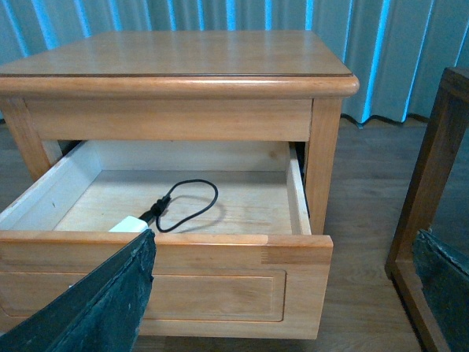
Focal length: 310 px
how much further forward from fingertips to the charger at (x=131, y=224)
Report lengths in mm. No need to be exact. 243 mm
Tell me the end-effector-frame translation to the drawer at (x=237, y=241). Report lengths in mm. No need to be exact. 22 mm to the left, 121 mm down, 126 mm forward
How much lateral travel brings the tool tip in line with the charger at (x=131, y=224) in mm? No need to be exact. 169 mm to the left
